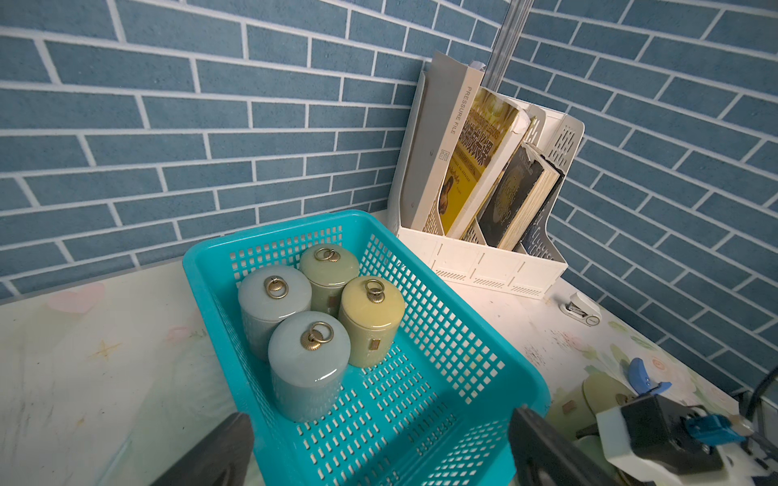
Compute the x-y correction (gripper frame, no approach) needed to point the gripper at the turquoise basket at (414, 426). right: 4.1 centimeters, down: 22.5 centimeters
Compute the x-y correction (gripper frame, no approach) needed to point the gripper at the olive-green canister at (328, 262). left: 6.8 centimeters, down: 7.5 centimeters
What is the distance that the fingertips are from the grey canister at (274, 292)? 23.9 centimeters
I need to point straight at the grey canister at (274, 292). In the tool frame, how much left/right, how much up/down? left: 11.8 centimeters, down: 7.8 centimeters
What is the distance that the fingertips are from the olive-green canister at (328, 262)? 27.3 centimeters
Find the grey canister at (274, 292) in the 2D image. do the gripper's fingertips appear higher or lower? lower
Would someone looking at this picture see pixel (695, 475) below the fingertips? yes
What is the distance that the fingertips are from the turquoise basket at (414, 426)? 27.1 centimeters
